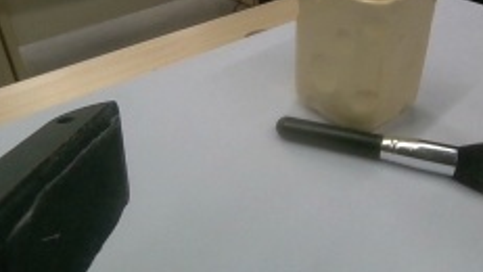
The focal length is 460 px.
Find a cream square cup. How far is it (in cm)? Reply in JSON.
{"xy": [389, 13], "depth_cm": 28.8}
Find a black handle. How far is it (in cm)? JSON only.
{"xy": [358, 143], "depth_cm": 31.8}
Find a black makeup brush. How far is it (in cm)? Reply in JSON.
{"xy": [479, 164], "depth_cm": 29.0}
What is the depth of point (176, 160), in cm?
31.7
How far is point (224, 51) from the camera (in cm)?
45.5
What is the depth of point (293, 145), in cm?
33.3
